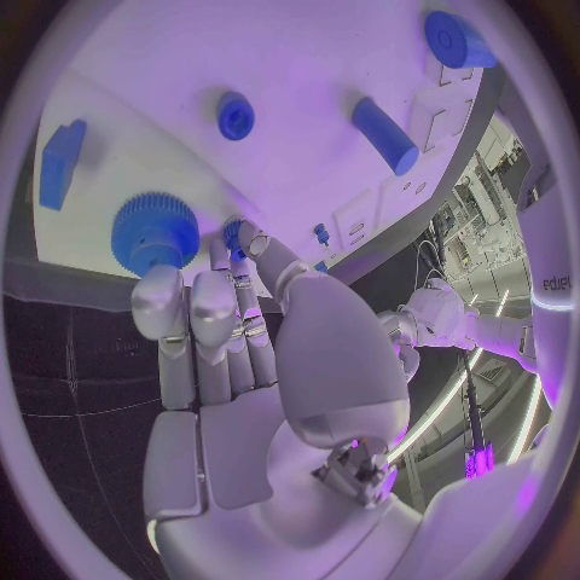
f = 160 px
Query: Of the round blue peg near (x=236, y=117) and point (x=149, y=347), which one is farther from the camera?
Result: Point (x=149, y=347).
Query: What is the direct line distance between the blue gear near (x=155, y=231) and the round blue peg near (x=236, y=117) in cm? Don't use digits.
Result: Seven centimetres.
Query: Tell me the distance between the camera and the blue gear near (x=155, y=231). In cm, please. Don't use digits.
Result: Eight centimetres.
